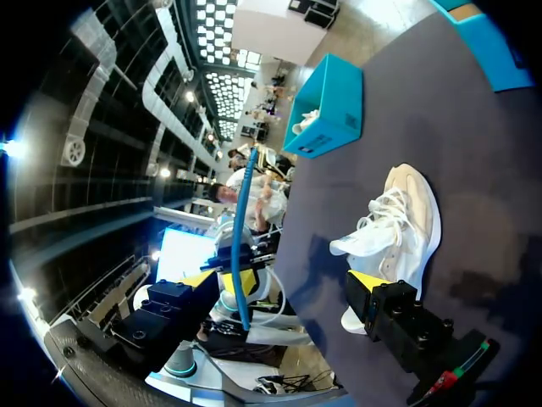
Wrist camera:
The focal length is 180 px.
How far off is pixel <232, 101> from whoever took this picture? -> 22.4 feet.
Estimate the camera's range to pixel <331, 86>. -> 1.4 feet.
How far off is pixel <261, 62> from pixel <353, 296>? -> 25.2 feet.
